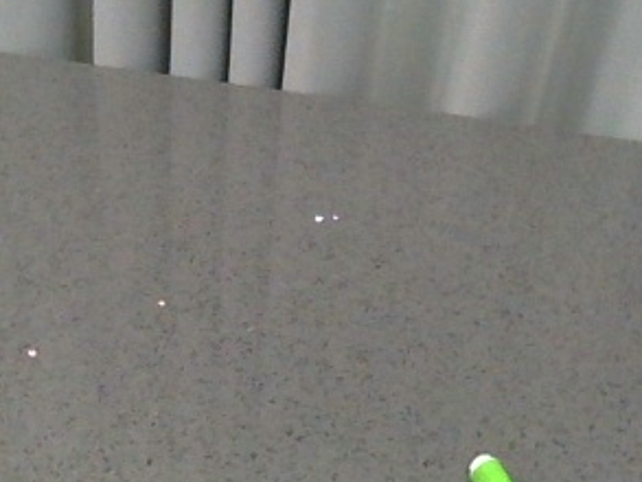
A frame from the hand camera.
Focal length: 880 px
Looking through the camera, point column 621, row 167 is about 664 millimeters away.
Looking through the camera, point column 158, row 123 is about 658 millimeters away.
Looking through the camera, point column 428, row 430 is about 419 millimeters away.
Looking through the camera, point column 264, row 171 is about 609 millimeters away.
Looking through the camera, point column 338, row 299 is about 497 millimeters away.
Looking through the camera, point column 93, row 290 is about 483 millimeters away.
